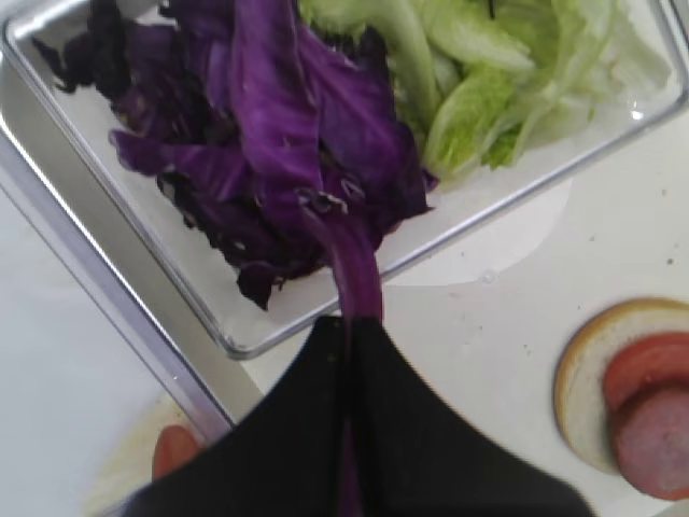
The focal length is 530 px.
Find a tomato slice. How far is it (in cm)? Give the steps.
Pixel: (657, 360)
Edge pixels: (637, 341), (653, 384)
Size in pixels = √((653 − 637)² + (384 − 341)²) = 46 px
Physical size ≈ 2.0 cm
Depth = focal length × physical size / size in pixels = 530 × 2.0 / 46 = 23.0 cm
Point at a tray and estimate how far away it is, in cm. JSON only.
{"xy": [240, 327], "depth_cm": 23.3}
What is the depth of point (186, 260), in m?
0.223
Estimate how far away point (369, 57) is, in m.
0.183
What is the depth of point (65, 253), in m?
0.219
